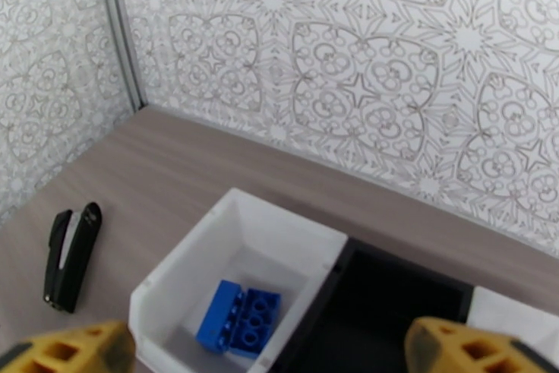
- To move the stapler toward the frame edge it is already nearest, should the wrist yaw left or right?
= right
- If the stapler were pushed directly away from the centre of the photo, which way would it move in the image, left or right?
= left
